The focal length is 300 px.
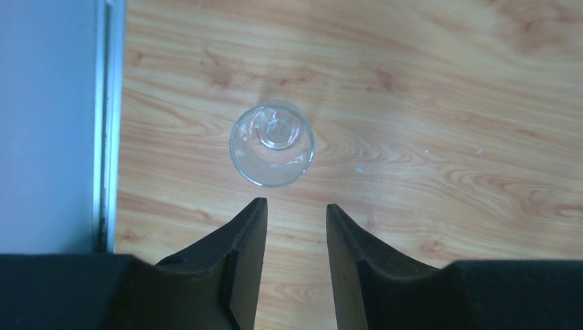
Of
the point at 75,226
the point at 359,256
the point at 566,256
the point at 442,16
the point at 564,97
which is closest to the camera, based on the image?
the point at 359,256

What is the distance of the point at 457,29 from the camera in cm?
31.3

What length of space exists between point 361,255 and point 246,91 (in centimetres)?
28.5

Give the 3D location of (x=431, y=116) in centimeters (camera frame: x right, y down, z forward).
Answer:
(15.5, -5.9, 34.0)

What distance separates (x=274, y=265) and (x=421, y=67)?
30.1cm

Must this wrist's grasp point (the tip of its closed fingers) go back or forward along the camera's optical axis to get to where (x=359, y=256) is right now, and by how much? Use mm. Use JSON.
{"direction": "back", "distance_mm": 72}

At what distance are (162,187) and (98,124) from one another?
0.339 ft

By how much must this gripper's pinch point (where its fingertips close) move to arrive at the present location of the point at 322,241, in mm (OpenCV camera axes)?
(34, 77, 236)

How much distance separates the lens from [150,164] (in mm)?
355

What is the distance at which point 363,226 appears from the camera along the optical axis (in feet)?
1.25

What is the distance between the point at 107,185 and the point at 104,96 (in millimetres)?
112

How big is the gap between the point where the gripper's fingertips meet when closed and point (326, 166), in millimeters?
211

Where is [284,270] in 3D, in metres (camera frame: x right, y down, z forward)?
(-0.017, 0.137, 0.398)

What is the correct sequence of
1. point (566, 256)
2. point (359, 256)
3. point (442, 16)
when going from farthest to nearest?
point (566, 256), point (442, 16), point (359, 256)

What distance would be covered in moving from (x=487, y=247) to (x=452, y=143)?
15.7 centimetres

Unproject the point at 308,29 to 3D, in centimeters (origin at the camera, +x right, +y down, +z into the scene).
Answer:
(1.2, -14.7, 31.3)

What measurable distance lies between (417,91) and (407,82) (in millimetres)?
16

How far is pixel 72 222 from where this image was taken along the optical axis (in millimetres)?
361

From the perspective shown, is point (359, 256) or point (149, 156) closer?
point (359, 256)

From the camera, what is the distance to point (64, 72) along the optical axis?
0.992ft

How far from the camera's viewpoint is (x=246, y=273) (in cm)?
9.0

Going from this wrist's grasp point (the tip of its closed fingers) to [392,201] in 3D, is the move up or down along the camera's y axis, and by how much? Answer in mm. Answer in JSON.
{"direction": "down", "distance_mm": 23}

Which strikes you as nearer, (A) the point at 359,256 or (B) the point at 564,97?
(A) the point at 359,256

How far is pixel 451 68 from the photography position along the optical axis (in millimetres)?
325

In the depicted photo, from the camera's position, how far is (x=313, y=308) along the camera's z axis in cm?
41.6

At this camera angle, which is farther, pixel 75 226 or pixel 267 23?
pixel 75 226

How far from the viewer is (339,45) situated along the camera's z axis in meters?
0.32
